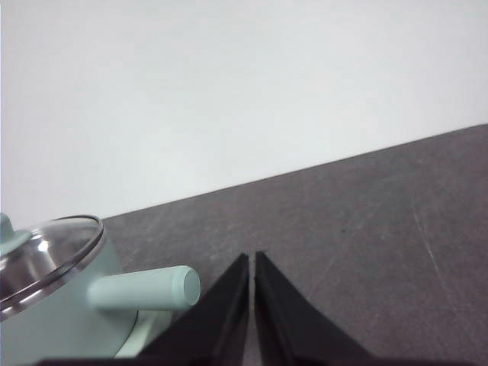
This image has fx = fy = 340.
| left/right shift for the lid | Left by 19.7 cm |
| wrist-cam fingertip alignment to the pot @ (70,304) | Left by 13.3 cm; down by 10.4 cm |
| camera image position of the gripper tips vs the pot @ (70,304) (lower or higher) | Higher |
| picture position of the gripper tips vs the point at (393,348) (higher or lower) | Higher |
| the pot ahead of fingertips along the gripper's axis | 10.0 cm |
